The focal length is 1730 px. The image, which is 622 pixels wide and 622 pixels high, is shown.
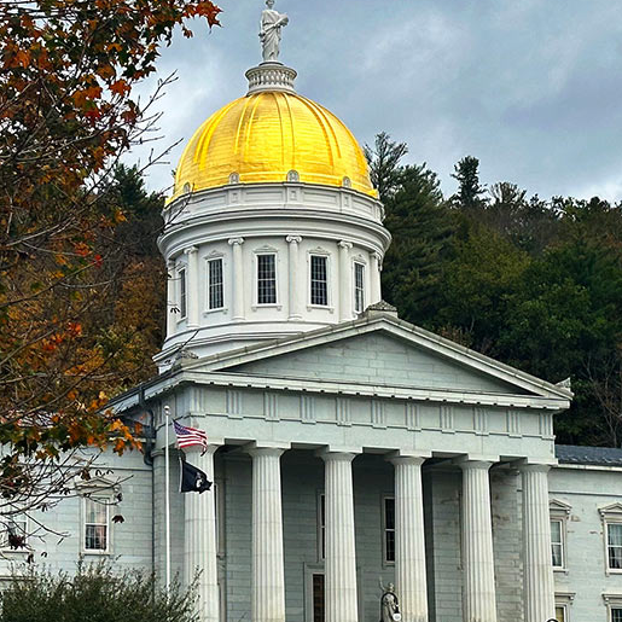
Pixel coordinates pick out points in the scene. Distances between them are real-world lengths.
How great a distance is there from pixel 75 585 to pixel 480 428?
2633 centimetres

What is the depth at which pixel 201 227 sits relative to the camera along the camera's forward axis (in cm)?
7519

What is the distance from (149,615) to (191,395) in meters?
19.9

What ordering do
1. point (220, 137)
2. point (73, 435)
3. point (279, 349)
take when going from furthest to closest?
point (220, 137) → point (279, 349) → point (73, 435)

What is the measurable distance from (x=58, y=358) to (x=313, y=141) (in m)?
58.6

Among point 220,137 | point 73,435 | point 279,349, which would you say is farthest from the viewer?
point 220,137

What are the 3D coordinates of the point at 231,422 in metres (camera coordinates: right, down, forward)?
(-2.92, 4.07, 63.28)

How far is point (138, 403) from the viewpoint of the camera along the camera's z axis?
66835 mm

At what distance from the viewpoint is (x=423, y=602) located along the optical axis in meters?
64.8

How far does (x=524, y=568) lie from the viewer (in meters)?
67.4

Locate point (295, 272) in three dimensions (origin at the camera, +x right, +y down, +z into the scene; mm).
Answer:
(-672, -1649, 74101)

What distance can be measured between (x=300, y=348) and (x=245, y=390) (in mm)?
2657

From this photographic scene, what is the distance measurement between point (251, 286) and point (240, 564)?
13.6m

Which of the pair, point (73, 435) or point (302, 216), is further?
point (302, 216)

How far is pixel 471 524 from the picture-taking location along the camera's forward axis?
6650 centimetres

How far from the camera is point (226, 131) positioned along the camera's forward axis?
77.2 meters

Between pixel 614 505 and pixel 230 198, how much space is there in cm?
2088

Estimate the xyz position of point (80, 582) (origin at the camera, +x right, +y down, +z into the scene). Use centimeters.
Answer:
(-595, 701, 4441)

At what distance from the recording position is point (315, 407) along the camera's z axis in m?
64.8

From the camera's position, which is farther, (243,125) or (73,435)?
(243,125)

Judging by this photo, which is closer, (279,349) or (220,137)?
(279,349)

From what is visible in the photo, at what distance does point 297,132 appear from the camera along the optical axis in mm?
76749

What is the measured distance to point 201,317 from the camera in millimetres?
74938
